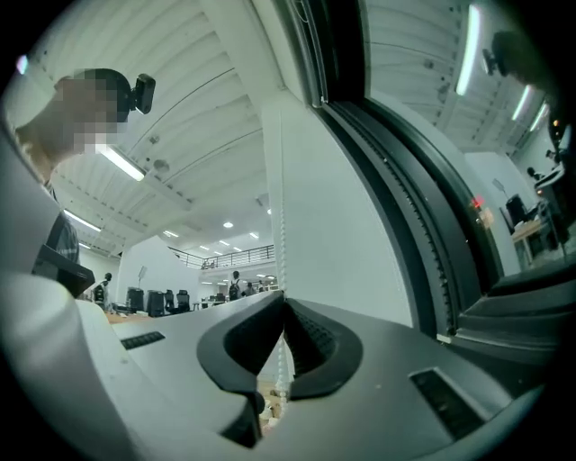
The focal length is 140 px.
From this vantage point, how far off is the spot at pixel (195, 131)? 111.3 cm
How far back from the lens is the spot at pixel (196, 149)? 130.4 cm
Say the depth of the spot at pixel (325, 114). 40.1 cm
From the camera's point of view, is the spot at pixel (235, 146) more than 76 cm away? yes
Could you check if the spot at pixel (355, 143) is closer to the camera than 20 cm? no
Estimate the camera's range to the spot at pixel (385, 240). 22.8 cm
